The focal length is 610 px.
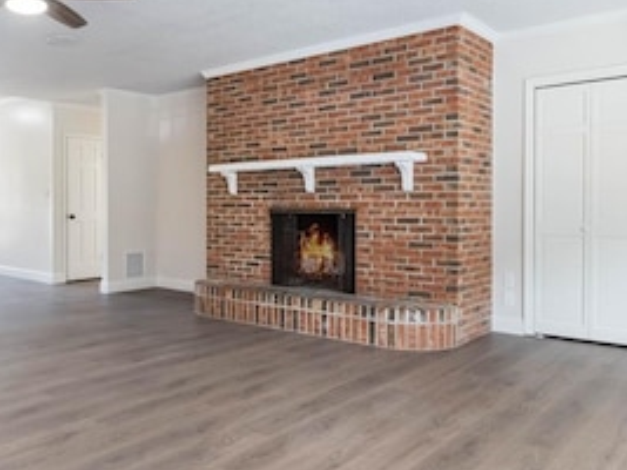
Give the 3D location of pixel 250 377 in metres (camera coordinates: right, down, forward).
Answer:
(-0.44, 0.91, 3.93)

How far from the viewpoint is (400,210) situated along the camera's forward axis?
543 cm

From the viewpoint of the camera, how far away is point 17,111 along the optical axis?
830cm

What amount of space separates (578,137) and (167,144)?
469cm

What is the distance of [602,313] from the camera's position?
17.8 ft

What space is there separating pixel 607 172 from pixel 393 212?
1586 mm

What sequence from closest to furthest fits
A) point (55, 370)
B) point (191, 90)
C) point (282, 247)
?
point (55, 370), point (282, 247), point (191, 90)

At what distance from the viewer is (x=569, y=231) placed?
5.51 meters

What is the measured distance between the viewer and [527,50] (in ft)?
18.4

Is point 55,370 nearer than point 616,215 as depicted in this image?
Yes

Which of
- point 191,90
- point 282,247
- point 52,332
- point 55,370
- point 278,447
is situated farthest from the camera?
point 191,90

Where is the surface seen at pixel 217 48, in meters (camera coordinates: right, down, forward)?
(-0.95, -1.75, 5.65)

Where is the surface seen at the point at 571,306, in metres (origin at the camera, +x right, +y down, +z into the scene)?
(1.96, 0.57, 5.52)

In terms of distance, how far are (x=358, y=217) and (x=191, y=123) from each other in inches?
121

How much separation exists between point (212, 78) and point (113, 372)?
3.76m

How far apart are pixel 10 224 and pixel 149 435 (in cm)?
687

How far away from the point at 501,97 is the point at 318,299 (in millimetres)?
2334

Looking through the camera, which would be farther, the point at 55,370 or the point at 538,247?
the point at 538,247

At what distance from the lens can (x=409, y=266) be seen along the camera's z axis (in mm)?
5370

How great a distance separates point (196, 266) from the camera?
7.75 metres

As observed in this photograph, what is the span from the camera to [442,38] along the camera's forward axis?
514 centimetres

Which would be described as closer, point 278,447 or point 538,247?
point 278,447

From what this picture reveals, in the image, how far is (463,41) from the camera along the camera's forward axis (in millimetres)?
5192
